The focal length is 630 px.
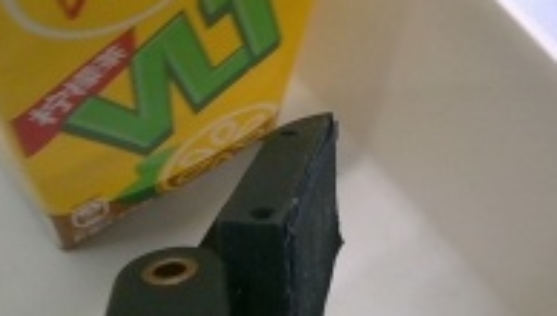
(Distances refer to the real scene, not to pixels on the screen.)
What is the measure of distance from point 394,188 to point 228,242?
117 mm

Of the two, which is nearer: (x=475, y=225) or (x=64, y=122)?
(x=64, y=122)

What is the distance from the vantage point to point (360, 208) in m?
0.186

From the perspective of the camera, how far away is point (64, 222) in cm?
15.8

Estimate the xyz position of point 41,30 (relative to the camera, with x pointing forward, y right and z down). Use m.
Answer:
(0.103, -0.035, -0.019)

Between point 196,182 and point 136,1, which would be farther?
point 196,182

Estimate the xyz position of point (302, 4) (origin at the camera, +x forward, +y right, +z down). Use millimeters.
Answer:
(138, 6, -34)

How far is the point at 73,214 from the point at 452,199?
0.095 meters

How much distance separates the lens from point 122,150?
0.482ft

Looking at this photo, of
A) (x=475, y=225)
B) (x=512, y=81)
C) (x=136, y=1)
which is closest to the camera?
(x=136, y=1)

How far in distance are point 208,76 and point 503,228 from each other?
8.4 centimetres

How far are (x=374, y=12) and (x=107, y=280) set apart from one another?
9.5 cm

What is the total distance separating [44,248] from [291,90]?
0.266 ft

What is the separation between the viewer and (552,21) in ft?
0.766

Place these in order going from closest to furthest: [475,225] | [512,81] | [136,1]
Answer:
[136,1] → [512,81] → [475,225]

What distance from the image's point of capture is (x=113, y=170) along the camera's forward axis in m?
0.152

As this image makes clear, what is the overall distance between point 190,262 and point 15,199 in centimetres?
11.2

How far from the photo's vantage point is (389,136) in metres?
0.177

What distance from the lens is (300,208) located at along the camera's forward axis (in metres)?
0.082

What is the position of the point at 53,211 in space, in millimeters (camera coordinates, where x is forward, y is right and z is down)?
(151, -48, 12)

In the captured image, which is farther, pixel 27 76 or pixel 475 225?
pixel 475 225

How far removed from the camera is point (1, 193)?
17.4 cm

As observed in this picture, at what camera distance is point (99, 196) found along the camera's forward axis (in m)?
0.158
